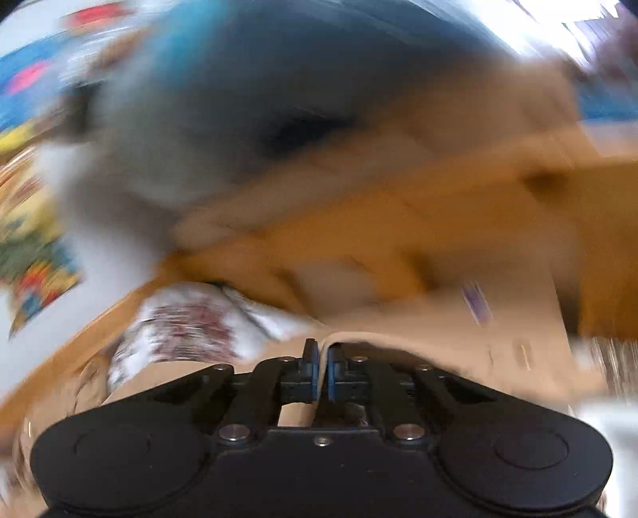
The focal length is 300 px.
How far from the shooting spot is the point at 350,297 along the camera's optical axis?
1.124 feet

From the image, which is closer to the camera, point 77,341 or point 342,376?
point 342,376

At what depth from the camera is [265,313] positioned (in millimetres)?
375

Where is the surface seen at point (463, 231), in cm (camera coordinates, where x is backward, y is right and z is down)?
(-21.7, 11.2, -3.5)

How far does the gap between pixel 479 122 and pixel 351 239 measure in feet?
0.545

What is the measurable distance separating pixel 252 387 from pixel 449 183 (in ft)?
0.639

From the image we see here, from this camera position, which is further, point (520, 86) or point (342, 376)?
point (520, 86)

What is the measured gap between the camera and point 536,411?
0.053 metres

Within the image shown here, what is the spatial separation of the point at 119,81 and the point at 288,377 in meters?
0.450

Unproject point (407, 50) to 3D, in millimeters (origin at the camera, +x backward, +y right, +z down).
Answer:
(-158, 59, -158)

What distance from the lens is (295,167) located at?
0.301 m

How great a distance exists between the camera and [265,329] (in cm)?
36.8

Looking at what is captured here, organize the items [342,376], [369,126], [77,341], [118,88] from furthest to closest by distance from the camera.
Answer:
[77,341] → [118,88] → [369,126] → [342,376]

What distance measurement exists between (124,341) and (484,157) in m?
0.577

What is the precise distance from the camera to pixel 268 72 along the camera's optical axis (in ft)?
0.642

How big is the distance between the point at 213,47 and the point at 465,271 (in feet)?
1.010

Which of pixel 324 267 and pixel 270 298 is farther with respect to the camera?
pixel 270 298

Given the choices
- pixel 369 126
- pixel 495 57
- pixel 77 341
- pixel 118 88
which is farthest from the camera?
pixel 77 341

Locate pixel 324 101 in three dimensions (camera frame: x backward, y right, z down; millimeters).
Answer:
(-205, 1, -137)

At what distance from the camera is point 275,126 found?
233 mm

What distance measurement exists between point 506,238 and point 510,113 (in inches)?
3.76

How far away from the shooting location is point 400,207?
0.790 feet

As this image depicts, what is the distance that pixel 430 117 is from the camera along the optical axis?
199 millimetres
